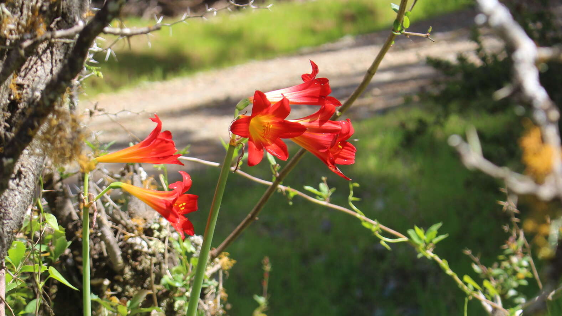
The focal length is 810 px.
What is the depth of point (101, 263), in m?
1.038
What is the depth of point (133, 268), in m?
1.056
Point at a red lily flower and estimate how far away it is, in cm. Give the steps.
Location: (306, 91)
Opposite edges: (248, 98), (330, 88)
Size in pixels = sqrt((330 - 248)^2 + (98 - 88)^2) = 83 px
True size: about 7.5 cm
Distance from the camera = focal length * true size / size in pixels = 810 * 7.5 / 83 = 73.2 cm
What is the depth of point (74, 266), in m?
1.047
